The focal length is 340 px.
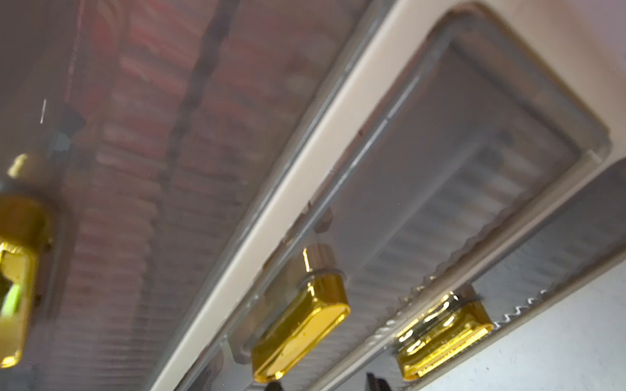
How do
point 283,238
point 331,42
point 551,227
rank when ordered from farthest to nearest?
1. point 551,227
2. point 283,238
3. point 331,42

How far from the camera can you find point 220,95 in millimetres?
65

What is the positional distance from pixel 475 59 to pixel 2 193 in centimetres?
9.4

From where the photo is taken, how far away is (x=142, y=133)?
68 millimetres

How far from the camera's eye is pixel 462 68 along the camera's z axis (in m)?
0.064

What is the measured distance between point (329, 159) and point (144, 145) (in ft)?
0.119

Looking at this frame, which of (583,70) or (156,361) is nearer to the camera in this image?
(583,70)

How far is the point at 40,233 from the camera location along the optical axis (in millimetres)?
73

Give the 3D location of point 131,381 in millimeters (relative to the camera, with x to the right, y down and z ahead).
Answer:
(-62, 59, 120)

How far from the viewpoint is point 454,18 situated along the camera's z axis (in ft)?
0.191

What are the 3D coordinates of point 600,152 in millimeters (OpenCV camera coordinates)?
(71, -10, 82)

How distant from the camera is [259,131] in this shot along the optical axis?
0.069 m

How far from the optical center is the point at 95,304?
9.3 cm

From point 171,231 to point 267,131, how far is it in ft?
0.106

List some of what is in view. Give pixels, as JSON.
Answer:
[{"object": "gold handle", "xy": [300, 322]}]

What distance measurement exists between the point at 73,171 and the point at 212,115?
0.097ft

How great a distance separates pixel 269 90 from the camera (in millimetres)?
65

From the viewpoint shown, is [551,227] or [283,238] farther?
[551,227]
